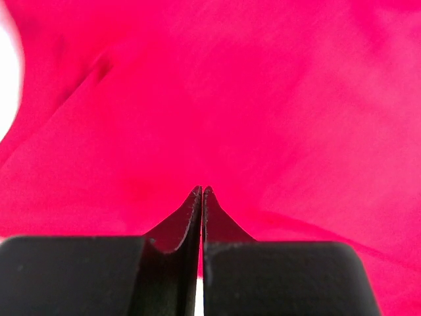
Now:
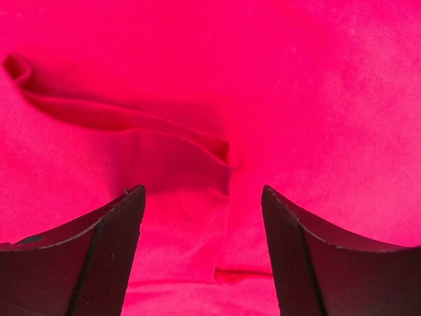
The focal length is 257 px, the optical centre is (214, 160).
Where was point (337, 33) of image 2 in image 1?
[390, 41]
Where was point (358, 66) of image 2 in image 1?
[396, 66]
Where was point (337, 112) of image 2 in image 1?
[375, 94]
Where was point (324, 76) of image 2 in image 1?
[375, 67]
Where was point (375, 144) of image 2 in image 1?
[391, 125]
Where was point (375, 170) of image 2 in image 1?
[386, 145]
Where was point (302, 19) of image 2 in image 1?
[375, 25]
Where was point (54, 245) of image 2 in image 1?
on the gripper
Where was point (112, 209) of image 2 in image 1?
on the gripper
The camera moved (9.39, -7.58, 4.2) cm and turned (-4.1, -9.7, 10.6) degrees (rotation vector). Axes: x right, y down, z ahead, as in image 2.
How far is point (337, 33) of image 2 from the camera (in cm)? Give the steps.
Same point in image 1: (390, 41)
Lens distortion: small
Corrected for the turn = (390, 41) rotated by (4.1, 9.7, -10.6) degrees = (440, -43)
Disparity in x = 440 − 337 = 103 px
Pixels from centre = 440 − 214 = 226 px
Depth = (focal length × move right − pixels from centre × move ahead) / disparity = (257 × 9.39 − 226 × 4.2) / 103 = (2413.23 − 949.2) / 103 = 1464.03 / 103 = 14.2 cm
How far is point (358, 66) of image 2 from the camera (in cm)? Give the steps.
Same point in image 1: (396, 66)
Lens distortion: small
Corrected for the turn = (396, 66) rotated by (4.1, 9.7, -10.6) degrees = (452, -14)
Disparity in x = 452 − 358 = 94 px
Pixels from centre = 452 − 214 = 238 px
Depth = (focal length × move right − pixels from centre × move ahead) / disparity = (257 × 9.39 − 238 × 4.2) / 94 = (2413.23 − 999.6) / 94 = 1413.63 / 94 = 15.0 cm
